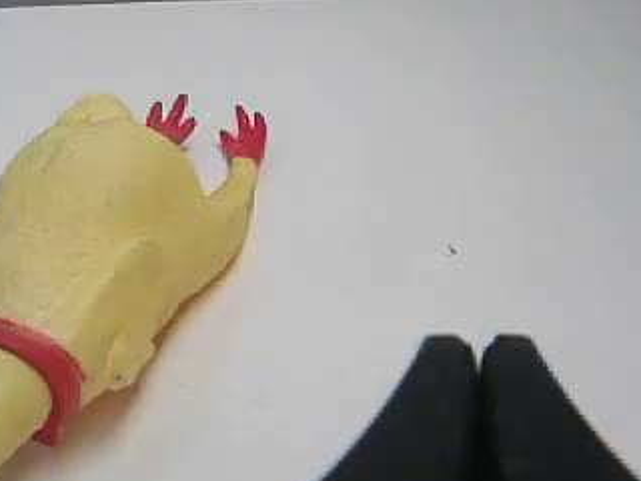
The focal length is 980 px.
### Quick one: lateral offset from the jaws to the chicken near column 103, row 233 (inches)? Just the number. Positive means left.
+5.0

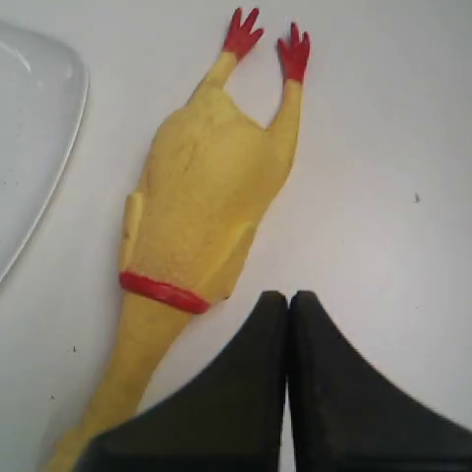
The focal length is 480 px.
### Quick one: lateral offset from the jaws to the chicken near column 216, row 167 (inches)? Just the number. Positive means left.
+1.4

